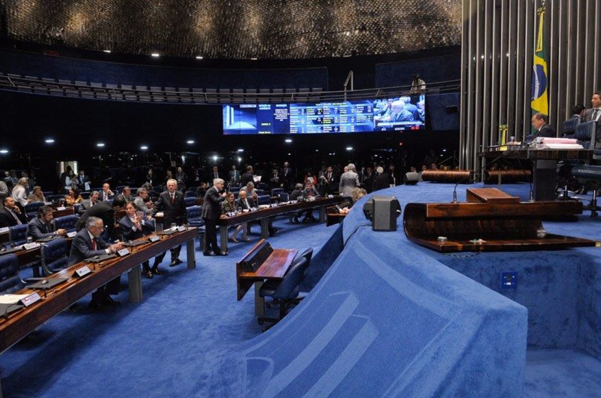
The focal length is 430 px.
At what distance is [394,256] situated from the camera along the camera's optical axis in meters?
2.43

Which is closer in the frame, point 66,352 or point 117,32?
point 66,352

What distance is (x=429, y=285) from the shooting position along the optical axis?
1.87 metres

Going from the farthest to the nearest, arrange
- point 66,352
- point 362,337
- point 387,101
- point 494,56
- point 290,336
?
point 387,101 → point 494,56 → point 66,352 → point 290,336 → point 362,337

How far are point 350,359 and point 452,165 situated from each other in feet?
46.1

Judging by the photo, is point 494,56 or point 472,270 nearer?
point 472,270

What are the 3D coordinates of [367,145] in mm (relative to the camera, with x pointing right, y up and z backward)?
(2464, 1981, -15785)

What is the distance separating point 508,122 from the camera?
10.6 m

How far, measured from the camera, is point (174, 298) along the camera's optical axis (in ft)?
17.9

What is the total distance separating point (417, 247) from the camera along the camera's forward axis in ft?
8.80

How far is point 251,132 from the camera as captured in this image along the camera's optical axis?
15.1m

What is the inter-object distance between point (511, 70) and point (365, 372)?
10.6 m

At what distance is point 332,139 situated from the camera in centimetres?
1585

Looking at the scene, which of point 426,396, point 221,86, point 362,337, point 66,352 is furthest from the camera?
point 221,86

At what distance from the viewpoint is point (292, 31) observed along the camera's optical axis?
54.8 feet

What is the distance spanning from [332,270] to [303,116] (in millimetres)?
12258

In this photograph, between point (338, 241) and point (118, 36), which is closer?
point (338, 241)

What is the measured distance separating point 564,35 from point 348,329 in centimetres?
915

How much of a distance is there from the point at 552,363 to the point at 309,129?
13.3 m

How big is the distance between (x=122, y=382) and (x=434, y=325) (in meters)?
2.75

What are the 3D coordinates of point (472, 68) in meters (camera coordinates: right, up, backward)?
(4.80, 3.64, -11.88)

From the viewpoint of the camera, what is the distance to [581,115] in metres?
5.78

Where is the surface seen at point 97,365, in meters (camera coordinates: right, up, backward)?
(-1.75, -1.43, -3.65)
